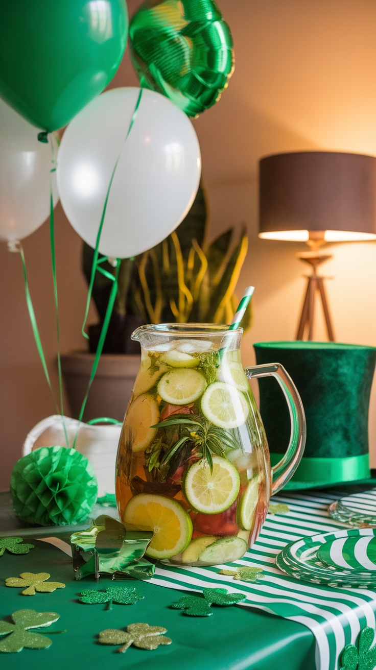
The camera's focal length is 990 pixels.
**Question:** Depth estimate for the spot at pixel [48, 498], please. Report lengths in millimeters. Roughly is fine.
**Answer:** The spot at pixel [48, 498] is at a depth of 1114 millimetres.

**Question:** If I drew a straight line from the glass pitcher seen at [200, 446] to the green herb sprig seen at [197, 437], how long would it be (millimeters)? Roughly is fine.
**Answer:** As the crow flies, the glass pitcher seen at [200, 446] to the green herb sprig seen at [197, 437] is 9 millimetres.

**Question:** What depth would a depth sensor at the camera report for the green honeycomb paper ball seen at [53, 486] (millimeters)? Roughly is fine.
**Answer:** The depth of the green honeycomb paper ball seen at [53, 486] is 1113 millimetres.

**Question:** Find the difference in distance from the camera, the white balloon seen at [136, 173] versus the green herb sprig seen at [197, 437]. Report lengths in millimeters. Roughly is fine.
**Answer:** Subtracting the depth of the green herb sprig seen at [197, 437] from that of the white balloon seen at [136, 173] gives 505 millimetres.

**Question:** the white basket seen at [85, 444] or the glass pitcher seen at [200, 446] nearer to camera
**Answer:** Of the two, the white basket seen at [85, 444] and the glass pitcher seen at [200, 446], the one nearest the camera is the glass pitcher.

